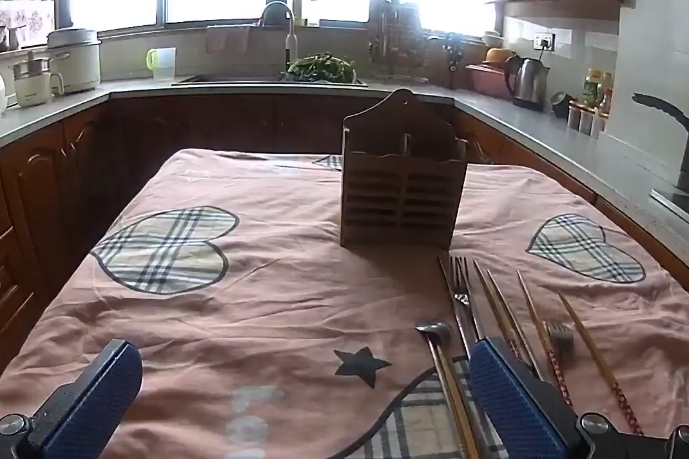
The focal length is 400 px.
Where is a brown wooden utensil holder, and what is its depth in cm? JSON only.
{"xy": [403, 156], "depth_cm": 43.0}
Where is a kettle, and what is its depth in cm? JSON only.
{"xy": [524, 75], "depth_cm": 142.1}
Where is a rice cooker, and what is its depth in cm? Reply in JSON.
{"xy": [73, 48], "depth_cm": 139.8}
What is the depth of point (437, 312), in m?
0.364
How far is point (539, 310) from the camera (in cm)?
36.1
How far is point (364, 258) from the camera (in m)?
0.451
